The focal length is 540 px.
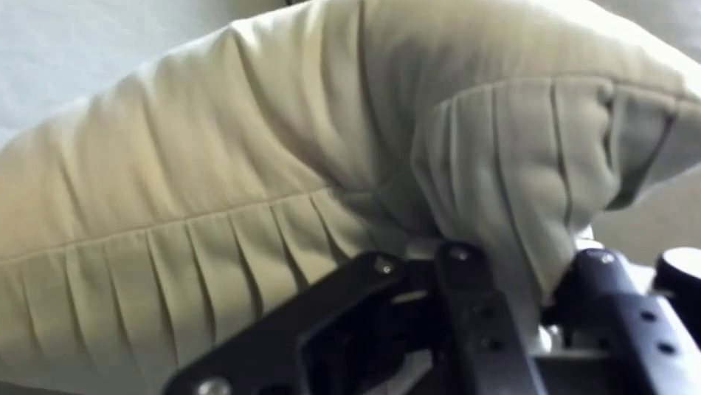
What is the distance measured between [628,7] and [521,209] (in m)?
0.525

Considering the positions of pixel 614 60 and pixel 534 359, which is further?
pixel 614 60

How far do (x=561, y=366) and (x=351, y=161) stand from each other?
0.245 feet

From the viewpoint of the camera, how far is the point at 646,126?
11.5 centimetres

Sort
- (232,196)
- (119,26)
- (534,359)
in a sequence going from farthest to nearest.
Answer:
(119,26), (232,196), (534,359)

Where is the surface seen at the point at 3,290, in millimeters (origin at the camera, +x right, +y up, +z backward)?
(-91, -24, -148)

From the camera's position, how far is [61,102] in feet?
1.295

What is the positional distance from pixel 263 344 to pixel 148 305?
0.066 m

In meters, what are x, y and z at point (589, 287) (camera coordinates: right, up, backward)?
(0.048, -0.018, -0.107)

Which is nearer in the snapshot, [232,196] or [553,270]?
[553,270]

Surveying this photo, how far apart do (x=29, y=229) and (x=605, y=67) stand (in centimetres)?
14.9

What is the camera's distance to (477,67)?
12.2cm

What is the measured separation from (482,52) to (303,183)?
2.28 inches

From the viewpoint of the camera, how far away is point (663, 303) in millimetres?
97

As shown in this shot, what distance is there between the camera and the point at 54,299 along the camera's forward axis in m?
0.148

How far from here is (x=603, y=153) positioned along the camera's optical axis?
116mm

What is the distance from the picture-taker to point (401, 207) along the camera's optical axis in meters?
0.147

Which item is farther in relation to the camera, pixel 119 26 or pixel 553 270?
pixel 119 26

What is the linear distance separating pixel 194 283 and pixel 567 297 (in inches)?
3.73

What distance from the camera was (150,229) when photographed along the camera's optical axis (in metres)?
0.147

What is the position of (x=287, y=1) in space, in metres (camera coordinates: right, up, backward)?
(-0.084, 0.263, -0.721)

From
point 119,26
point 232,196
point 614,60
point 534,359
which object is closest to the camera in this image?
point 534,359

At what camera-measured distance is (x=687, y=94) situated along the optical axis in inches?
4.37
